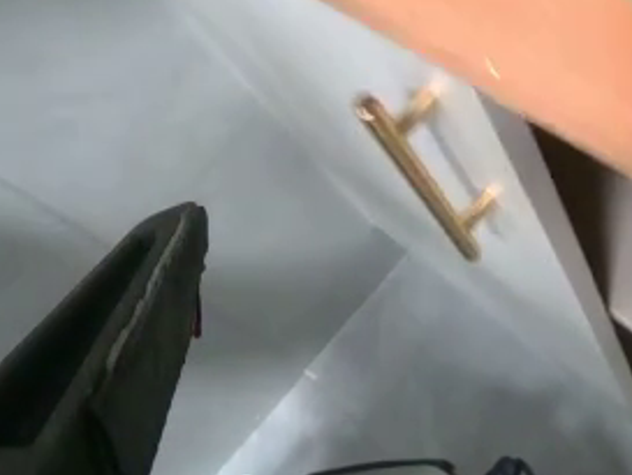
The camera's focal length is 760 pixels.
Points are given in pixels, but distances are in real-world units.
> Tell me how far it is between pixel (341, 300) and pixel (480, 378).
The actual distance between pixel (341, 300) and pixel (480, 378) is close to 0.228 metres.
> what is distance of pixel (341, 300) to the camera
The distance between the camera and pixel (341, 300) comes out to 1.096 metres.
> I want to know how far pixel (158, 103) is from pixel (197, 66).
The 3D distance between pixel (158, 103) and pixel (197, 66) comes to 0.050 metres.
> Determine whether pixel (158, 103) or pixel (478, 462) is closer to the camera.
Pixel (158, 103) and pixel (478, 462) differ in depth, and the closer of them is pixel (158, 103).
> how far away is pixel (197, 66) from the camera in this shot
Pixel (197, 66) sits 0.722 metres from the camera.
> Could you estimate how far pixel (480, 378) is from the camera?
The scene depth at pixel (480, 378) is 1.027 metres.
